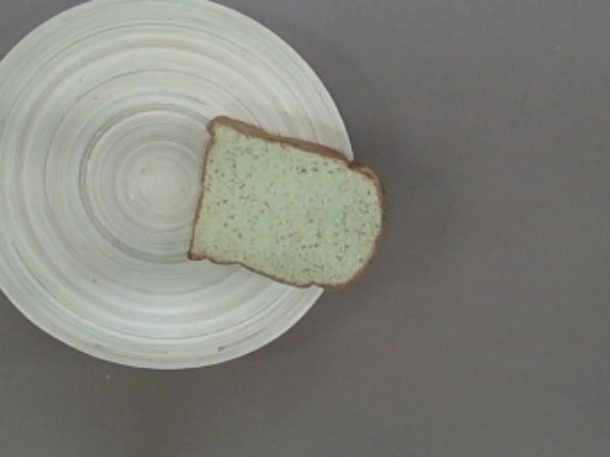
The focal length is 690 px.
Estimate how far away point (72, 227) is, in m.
0.56
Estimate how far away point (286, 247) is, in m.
0.53
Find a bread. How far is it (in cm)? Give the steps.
Position in the image: (291, 211)
Endpoints: (202, 186), (378, 232)
Size in pixels = √((378 - 202)² + (232 - 186)²) = 182 px
Actual size ≈ 13.8 cm
Distance from the camera = focal length · actual size / size in pixels = 690 · 13.8 / 182 = 52.3 cm
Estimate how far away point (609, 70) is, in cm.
53.8
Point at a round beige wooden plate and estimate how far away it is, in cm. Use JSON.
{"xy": [84, 149], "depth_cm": 54.4}
